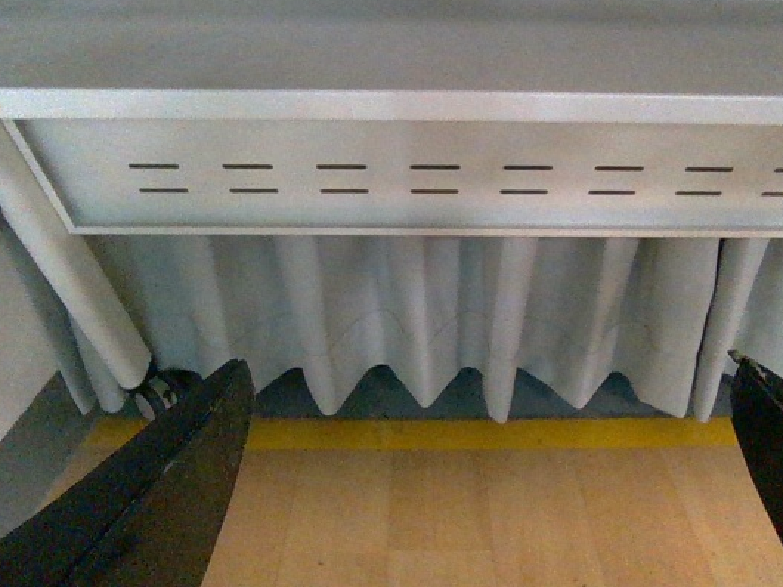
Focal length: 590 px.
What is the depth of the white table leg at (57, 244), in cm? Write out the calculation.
Real size ~ 4.2 cm
Edges: (34, 261), (72, 235)
Apparent size = sqrt((72 - 34)**2 + (261 - 235)**2) = 46 px
Depth = focal length * real size / apparent size = 590 * 4.2 / 46 = 53.9 cm
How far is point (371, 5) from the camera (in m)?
0.513
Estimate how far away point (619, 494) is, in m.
0.721
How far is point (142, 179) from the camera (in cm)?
52.9
